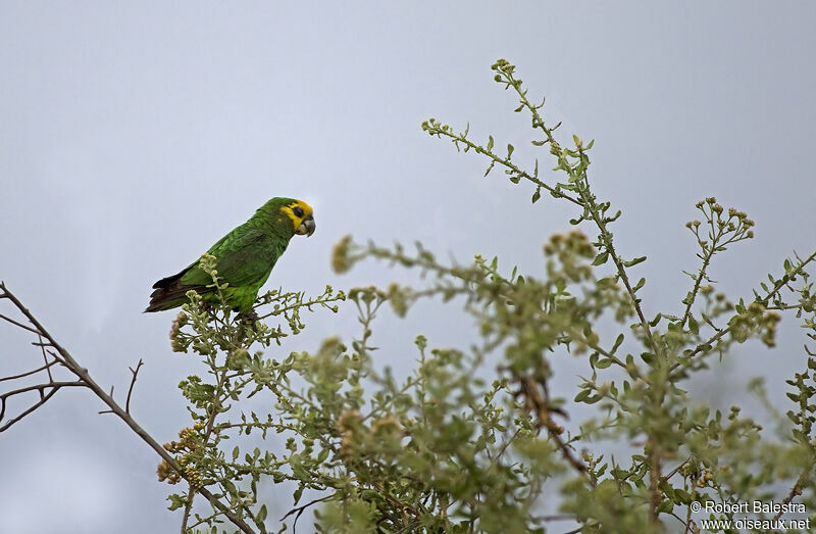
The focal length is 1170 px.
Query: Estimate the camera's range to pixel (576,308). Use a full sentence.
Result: Measured from the camera, pixel (576,308) is 764 millimetres away.
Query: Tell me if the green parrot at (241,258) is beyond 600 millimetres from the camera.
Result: Yes.
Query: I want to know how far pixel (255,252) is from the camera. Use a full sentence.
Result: In camera coordinates, pixel (255,252) has a depth of 1470 millimetres.
